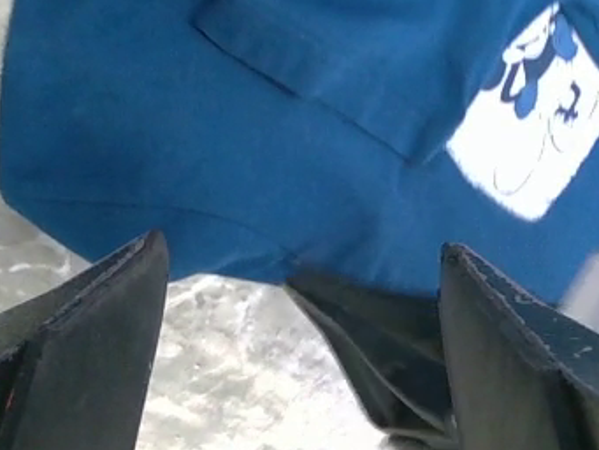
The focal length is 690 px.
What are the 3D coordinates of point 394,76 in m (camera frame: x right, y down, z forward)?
(0.047, -0.074, 0.337)

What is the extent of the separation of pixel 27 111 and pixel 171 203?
0.227 feet

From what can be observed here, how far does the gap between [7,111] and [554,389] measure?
0.795ft

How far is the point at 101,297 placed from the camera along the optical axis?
0.361 ft

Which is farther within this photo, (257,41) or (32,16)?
(257,41)

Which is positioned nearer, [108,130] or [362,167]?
[108,130]

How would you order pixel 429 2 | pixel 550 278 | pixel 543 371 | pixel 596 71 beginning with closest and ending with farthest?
pixel 543 371 → pixel 429 2 → pixel 596 71 → pixel 550 278

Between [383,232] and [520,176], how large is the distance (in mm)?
112

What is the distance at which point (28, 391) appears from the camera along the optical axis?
8.6 cm

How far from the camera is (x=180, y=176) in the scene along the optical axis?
30.0cm

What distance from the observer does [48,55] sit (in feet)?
0.85

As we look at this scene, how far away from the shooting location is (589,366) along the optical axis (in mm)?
82

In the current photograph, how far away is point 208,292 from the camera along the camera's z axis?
0.35m

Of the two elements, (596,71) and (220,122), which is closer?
(220,122)

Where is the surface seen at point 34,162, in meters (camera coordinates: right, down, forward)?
(-0.104, -0.025, 0.272)

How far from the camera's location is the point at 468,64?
1.160 feet

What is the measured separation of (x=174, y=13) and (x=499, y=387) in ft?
0.73

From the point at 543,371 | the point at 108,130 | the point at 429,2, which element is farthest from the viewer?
the point at 429,2

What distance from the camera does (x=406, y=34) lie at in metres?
0.33

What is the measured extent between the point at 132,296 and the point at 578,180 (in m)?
0.40

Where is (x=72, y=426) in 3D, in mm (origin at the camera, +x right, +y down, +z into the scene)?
(-32, 28, 101)

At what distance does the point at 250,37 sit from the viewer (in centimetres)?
28.6

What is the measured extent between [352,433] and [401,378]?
8.40 inches
